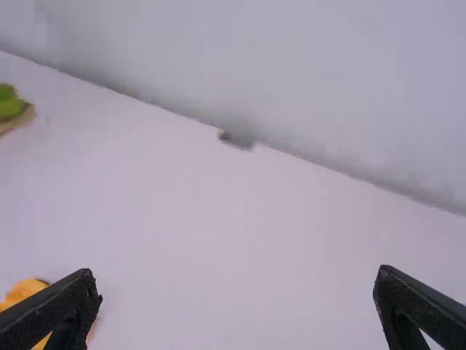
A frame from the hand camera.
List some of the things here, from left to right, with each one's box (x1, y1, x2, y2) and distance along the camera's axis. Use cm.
green object: [0, 83, 28, 122]; 49.3 cm
orange object: [0, 279, 50, 350]; 29.3 cm

